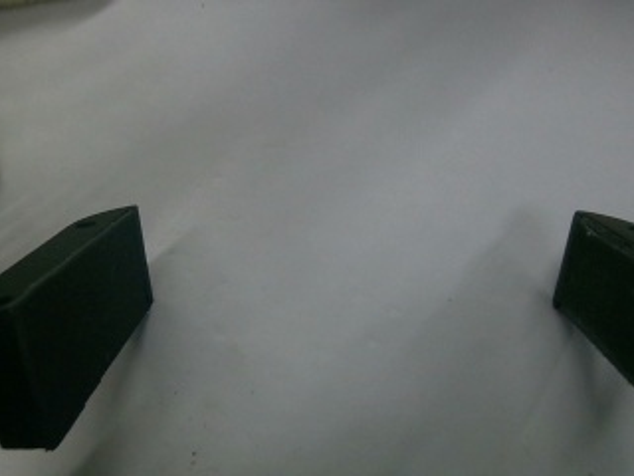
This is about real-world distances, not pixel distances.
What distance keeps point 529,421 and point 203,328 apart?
72 mm

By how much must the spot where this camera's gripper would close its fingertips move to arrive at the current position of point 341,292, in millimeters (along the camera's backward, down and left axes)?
(13, 10, 6)

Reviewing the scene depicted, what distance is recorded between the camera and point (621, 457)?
0.085 meters

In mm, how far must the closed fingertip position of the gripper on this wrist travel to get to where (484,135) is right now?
46

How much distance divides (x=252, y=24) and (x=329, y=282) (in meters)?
0.087

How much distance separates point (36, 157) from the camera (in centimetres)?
11.3

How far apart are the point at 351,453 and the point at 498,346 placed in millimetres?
39

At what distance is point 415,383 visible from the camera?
3.56 inches

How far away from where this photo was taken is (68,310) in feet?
0.212

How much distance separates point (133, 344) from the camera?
0.307 feet

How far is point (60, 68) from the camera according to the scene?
12.5 centimetres

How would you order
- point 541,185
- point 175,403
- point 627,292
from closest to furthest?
point 627,292 < point 175,403 < point 541,185

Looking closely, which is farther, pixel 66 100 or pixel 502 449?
pixel 66 100

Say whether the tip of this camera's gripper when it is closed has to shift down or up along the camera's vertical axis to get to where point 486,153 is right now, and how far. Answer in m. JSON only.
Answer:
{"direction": "up", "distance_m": 0.025}

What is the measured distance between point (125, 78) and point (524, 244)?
117 mm

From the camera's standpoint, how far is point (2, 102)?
4.74 inches

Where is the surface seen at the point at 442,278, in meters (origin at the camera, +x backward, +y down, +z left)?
(-0.100, 0.010, -0.029)

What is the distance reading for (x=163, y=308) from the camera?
97 millimetres

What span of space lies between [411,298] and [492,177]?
0.041 meters

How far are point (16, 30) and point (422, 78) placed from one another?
0.405 ft

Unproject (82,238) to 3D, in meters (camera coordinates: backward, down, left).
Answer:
(-0.072, 0.000, 0.039)

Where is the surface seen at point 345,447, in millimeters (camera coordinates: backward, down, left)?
(-85, 42, -6)

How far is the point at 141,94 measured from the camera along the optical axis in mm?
122

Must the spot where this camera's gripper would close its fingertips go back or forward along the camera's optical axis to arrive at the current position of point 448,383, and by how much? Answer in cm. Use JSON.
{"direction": "back", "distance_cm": 2.1}

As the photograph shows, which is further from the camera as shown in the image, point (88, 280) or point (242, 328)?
point (242, 328)

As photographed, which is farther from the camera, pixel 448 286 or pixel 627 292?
pixel 448 286

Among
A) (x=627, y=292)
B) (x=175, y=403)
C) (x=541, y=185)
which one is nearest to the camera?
(x=627, y=292)
